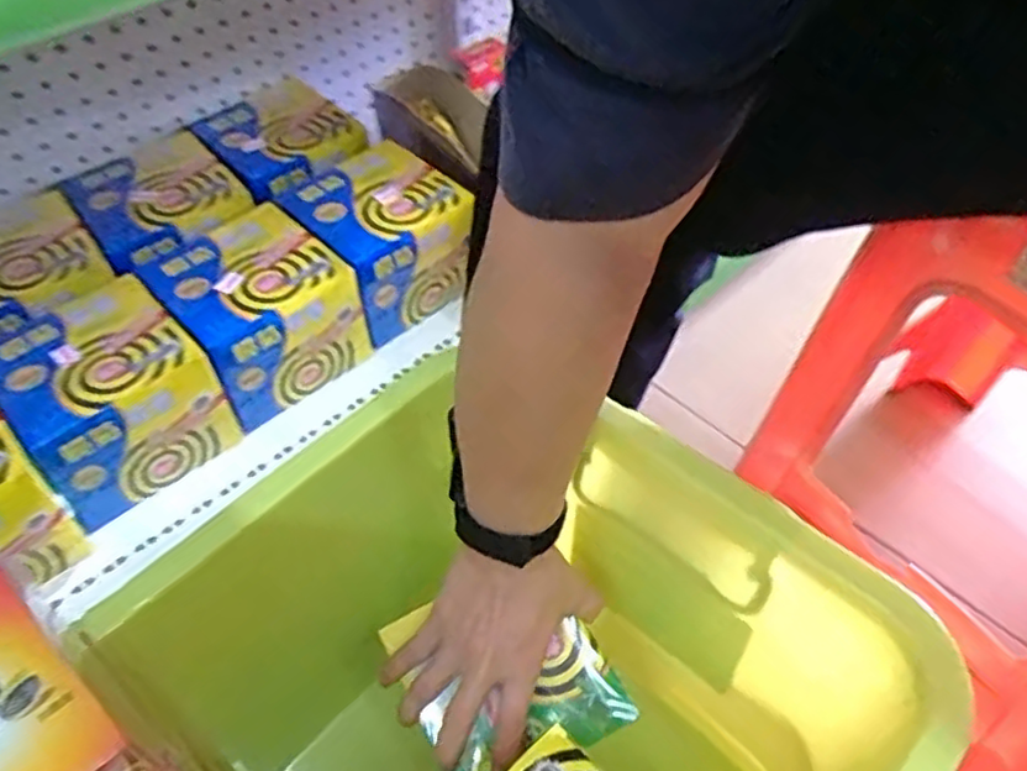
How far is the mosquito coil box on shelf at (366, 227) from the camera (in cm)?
75.6
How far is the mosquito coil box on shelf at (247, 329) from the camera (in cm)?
69.6
